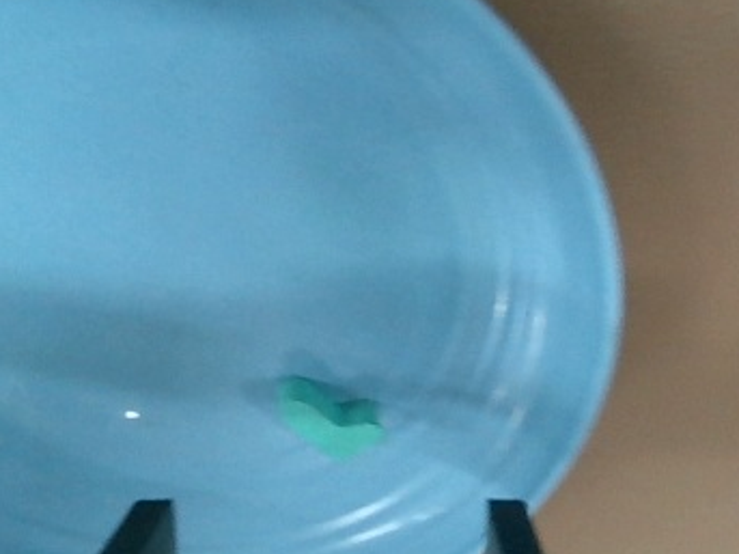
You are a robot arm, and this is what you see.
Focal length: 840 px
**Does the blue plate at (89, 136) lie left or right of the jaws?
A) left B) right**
A

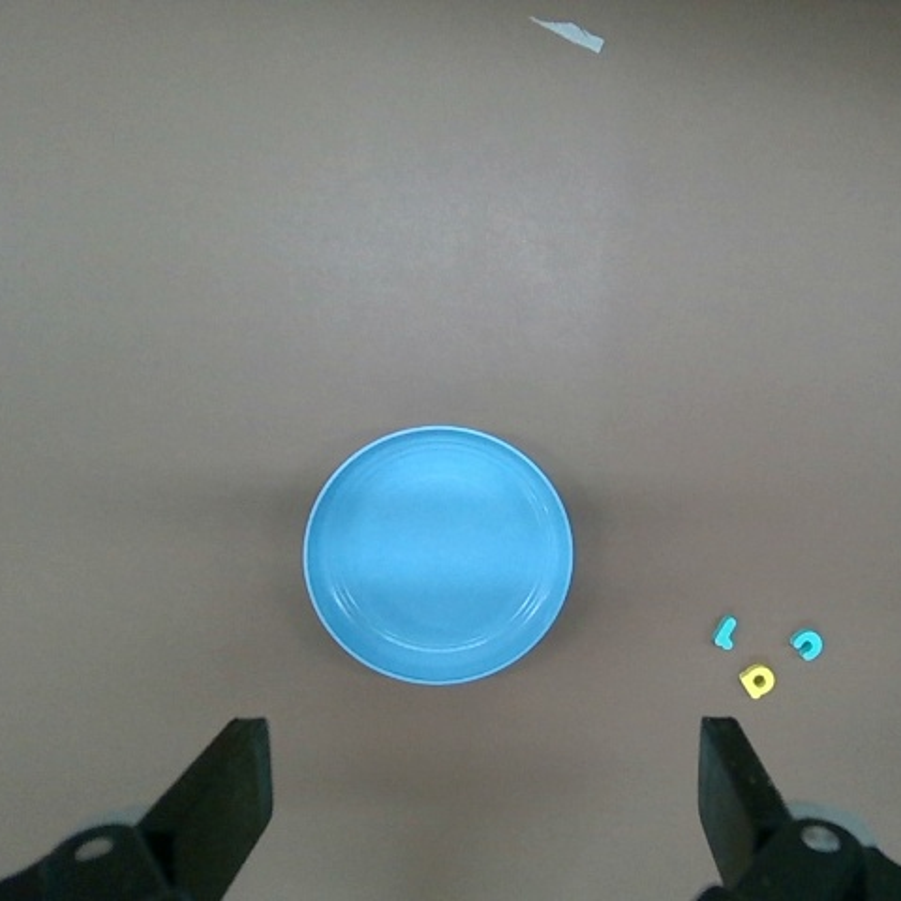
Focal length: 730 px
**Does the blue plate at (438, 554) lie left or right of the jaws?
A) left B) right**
A

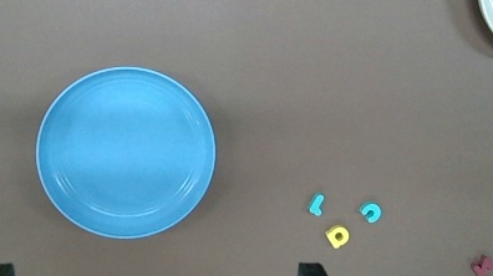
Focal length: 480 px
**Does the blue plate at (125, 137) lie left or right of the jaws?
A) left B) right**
A

